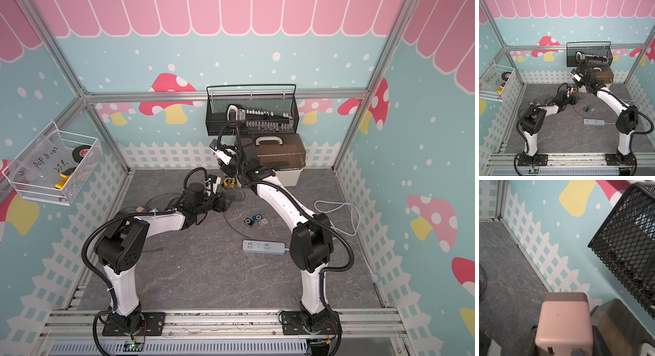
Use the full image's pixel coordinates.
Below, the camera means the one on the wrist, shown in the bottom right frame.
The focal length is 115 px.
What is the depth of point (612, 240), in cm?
14.4
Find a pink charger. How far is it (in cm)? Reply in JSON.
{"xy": [564, 324], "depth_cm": 8.4}
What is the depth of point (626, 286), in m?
0.151
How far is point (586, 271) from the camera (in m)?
0.385
